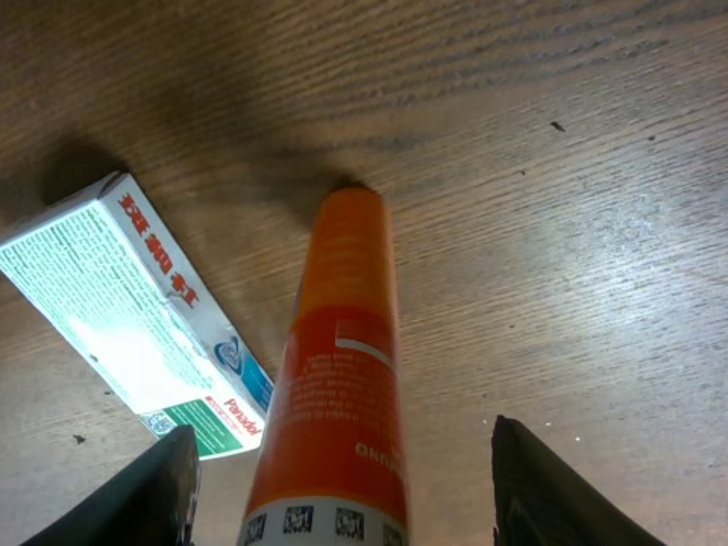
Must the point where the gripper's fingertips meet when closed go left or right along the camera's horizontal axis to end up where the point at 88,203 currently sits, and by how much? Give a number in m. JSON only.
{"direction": "left", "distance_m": 0.080}

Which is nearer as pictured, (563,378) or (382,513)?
(382,513)

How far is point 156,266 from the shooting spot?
6.58 inches

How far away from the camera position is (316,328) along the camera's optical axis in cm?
10.5

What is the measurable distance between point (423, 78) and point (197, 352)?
124 mm

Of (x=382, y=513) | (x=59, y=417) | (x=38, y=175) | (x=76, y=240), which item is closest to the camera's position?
(x=382, y=513)

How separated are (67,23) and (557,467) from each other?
0.180 metres

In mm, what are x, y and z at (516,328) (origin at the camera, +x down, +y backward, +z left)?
(23, -206, -62)

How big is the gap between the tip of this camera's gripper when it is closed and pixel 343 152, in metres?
0.106

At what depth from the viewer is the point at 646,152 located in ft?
0.553

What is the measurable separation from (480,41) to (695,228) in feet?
0.338

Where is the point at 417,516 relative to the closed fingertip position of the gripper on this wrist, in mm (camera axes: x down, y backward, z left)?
(99, -178, -37)

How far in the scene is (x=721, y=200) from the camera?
177 millimetres

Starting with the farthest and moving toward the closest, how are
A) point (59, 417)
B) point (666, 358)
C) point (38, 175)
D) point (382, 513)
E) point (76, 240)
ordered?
point (59, 417) > point (666, 358) > point (38, 175) > point (76, 240) > point (382, 513)

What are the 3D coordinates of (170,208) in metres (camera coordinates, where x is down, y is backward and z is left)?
(-0.024, -0.180, 0.073)

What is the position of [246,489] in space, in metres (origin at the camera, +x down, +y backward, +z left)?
(0.118, -0.264, 0.065)

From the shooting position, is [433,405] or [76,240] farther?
[433,405]

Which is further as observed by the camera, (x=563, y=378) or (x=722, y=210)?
(x=563, y=378)

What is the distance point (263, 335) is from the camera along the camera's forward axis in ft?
0.690

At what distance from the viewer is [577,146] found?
0.168 meters

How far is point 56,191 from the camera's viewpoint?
0.178 meters

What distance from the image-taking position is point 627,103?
0.161 metres

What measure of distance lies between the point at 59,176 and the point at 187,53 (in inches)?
2.74

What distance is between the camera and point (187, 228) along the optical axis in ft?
0.605

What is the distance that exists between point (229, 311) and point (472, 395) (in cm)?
11.4

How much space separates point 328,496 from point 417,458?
0.191 meters

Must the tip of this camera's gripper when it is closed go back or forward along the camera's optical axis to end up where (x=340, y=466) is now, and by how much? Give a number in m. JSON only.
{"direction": "back", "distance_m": 0.021}
